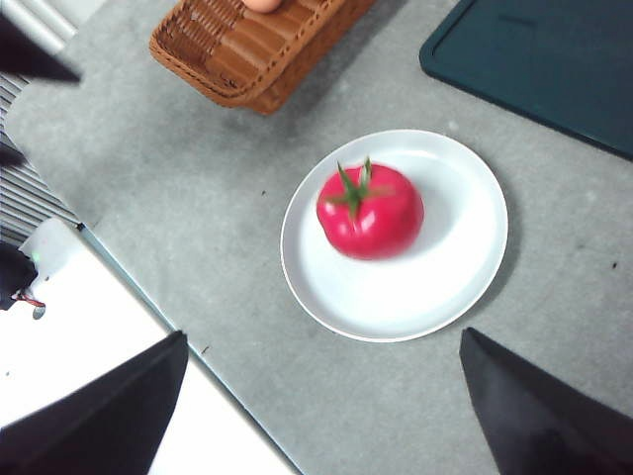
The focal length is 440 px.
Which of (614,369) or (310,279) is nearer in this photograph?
(614,369)

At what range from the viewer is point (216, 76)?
0.53 m

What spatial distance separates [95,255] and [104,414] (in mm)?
468

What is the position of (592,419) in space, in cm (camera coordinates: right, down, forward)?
(4.6, 3.1, 7.6)

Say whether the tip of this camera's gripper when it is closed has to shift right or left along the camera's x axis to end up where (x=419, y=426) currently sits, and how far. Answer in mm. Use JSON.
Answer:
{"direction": "right", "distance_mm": 66}

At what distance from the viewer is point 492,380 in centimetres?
10.2

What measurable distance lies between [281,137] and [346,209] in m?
0.17

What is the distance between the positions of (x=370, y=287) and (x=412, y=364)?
68 mm

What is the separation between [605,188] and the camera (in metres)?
0.33

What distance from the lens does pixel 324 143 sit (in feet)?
1.44

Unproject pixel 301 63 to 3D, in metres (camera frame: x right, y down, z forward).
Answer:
(-0.024, -0.176, 0.456)

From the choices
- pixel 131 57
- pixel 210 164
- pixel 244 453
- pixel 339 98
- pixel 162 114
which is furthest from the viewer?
pixel 131 57

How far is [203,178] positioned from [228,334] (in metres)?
0.18

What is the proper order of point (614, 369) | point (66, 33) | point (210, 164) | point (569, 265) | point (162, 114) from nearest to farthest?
1. point (614, 369)
2. point (569, 265)
3. point (210, 164)
4. point (162, 114)
5. point (66, 33)

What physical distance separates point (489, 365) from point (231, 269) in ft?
1.13

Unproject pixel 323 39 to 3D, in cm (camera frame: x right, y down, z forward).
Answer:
(0.0, -20.2, 45.8)

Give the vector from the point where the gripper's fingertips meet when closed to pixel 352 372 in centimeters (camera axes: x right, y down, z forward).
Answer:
(2.1, 7.6, 22.3)

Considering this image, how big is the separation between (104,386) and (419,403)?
0.27 metres

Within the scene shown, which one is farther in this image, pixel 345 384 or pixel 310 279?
pixel 310 279

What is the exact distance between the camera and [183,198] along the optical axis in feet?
1.58

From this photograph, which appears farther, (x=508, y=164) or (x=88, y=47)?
(x=88, y=47)

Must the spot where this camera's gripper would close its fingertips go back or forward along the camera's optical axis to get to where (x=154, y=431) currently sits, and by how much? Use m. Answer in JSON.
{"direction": "back", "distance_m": 0.020}

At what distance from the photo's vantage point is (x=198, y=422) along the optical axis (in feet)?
1.24

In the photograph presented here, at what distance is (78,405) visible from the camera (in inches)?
3.28

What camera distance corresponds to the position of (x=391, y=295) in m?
0.35

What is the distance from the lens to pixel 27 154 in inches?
24.56

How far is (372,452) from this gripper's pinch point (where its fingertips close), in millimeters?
236
